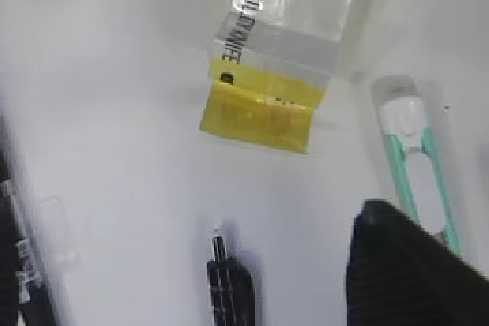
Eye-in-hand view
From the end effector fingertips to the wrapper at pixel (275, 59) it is 10.0 cm.
